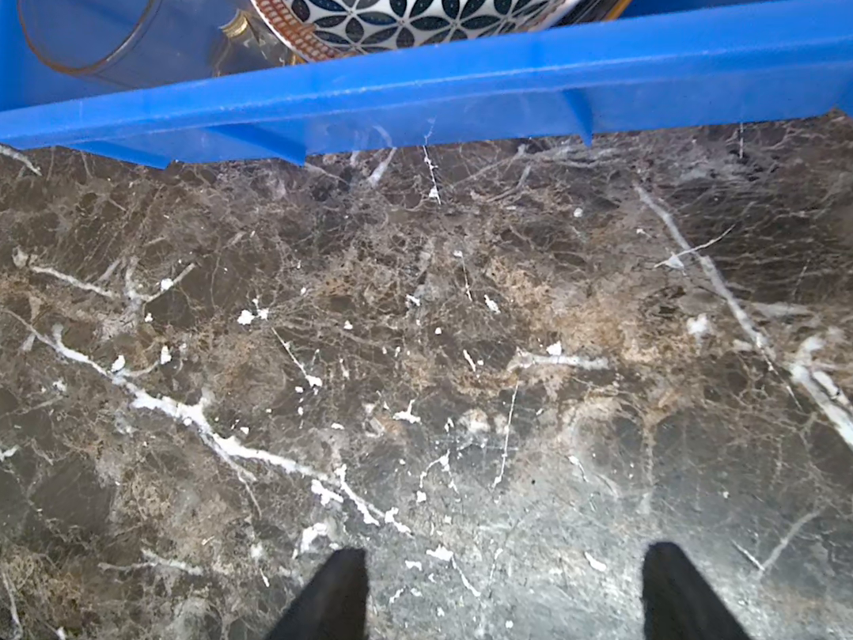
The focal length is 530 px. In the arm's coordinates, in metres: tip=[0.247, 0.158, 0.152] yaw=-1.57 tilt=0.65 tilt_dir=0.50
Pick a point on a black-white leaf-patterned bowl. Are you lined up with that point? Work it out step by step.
Black-white leaf-patterned bowl: at (345, 0)
Where the gripper would land if lowered vertically: (616, 429)
Error right in the picture ~ -0.111 m
Error up in the picture ~ 0.180 m
Picture right, in the arm's axes = (cos(yaw), sin(yaw)) = (cos(-1.57), sin(-1.57)) = (0.001, -1.000)
Picture up, in the arm's axes = (-sin(yaw), cos(yaw)) = (1.000, 0.001)
Move = error right * picture right + error up * picture up = -0.111 * (0.001, -1.000) + 0.180 * (1.000, 0.001) = (0.180, 0.111) m
Target = tip + move = (0.247, 0.158) + (0.180, 0.111) = (0.427, 0.269) m
Length of the move = sqrt(0.180**2 + 0.111**2) = 0.211 m
Lined up (within 0.02 m)? 0.211 >= 0.02, so no
